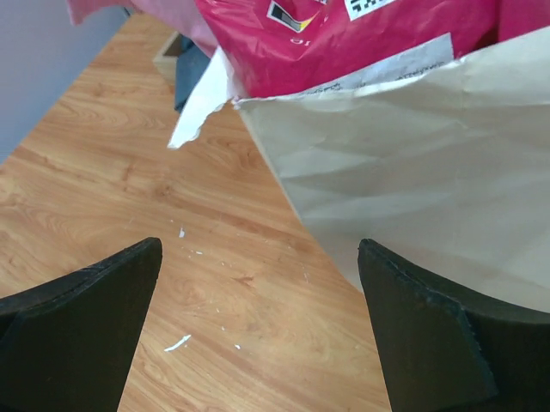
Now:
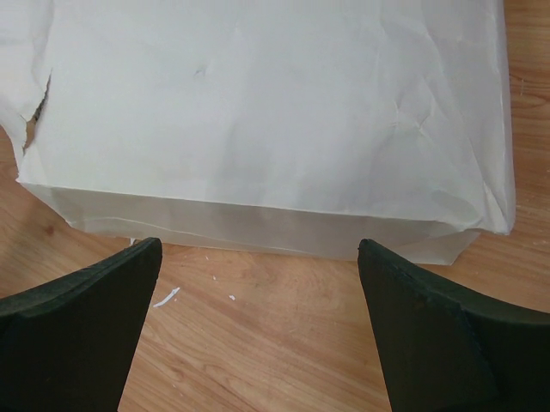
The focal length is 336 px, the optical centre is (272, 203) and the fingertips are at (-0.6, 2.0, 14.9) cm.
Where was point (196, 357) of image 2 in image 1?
[200, 399]
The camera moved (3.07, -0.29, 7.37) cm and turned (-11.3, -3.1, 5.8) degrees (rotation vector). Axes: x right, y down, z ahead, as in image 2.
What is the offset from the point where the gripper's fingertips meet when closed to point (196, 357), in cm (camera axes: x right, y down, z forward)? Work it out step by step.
In image 1: (200, 399)
Lens distortion: small
With the camera's turn undone = (200, 399) rotated by (11.3, 3.1, -5.8) degrees = (239, 322)
Parallax in x = 239 - 196 = 43 px
Pixels from centre = 239 - 272 = -33 px
Depth = (focal length * move right - pixels from centre * move ahead) / parallax = (336 * 3.07 - (-33) * 7.37) / 43 = (1031.52 - (-243.21)) / 43 = 1274.73 / 43 = 29.6 cm
Right of the camera ≈ -6.8 cm
Down from the camera ≈ 13.6 cm
From the fingertips = (right, down, depth) - fingertips = (-6.8, 13.6, 29.6) - (-0.6, 2.0, 14.9) = (-6.2, 11.6, 14.7) cm
If I closed now, would that point be between the fingertips? no
